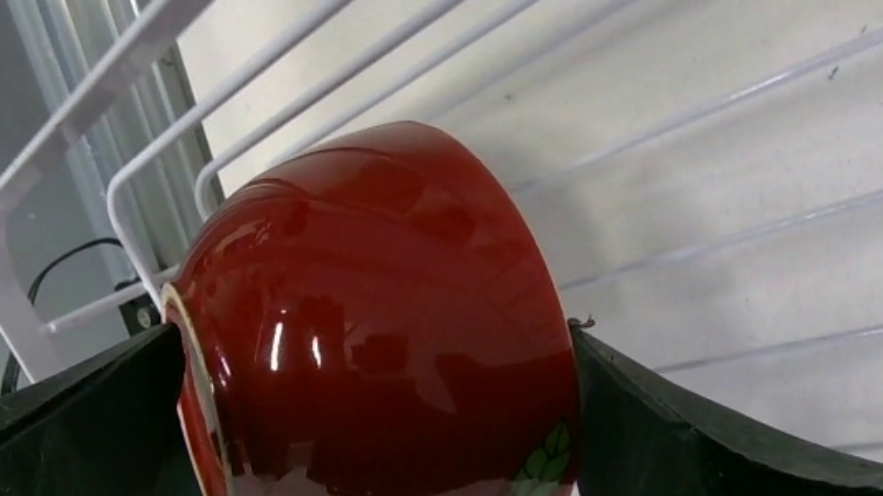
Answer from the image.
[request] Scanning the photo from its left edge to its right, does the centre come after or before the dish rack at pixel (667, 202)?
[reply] before
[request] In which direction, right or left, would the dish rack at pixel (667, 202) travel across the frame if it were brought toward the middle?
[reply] left
